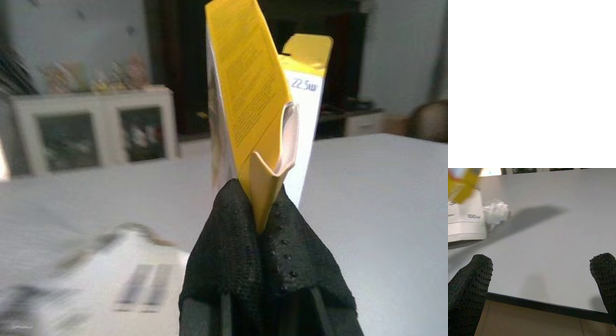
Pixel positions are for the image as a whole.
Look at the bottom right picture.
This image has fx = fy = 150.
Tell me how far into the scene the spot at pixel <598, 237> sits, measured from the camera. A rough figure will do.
Its depth is about 22 cm.

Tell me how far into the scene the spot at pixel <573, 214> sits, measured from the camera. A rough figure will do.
Its depth is about 29 cm.

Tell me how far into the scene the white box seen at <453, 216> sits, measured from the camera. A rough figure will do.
Its depth is about 24 cm.

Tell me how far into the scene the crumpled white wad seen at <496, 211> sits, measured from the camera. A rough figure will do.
Its depth is about 26 cm.

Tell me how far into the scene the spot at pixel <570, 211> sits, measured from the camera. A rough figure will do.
Its depth is about 30 cm.

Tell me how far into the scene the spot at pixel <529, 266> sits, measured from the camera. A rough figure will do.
Its depth is about 19 cm.

